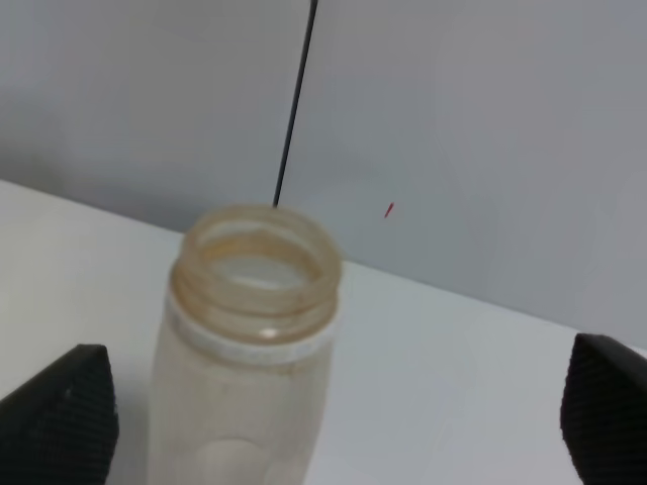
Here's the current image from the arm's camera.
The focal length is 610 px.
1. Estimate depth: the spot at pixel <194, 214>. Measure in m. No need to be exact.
About 0.55 m
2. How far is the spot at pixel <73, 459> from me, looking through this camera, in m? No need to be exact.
About 0.10 m
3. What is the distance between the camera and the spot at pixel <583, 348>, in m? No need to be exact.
About 0.11 m
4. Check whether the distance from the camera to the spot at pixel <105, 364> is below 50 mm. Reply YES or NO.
NO
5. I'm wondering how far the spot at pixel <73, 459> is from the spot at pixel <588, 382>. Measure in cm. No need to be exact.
About 9 cm
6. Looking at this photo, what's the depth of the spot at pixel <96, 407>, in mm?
About 110 mm
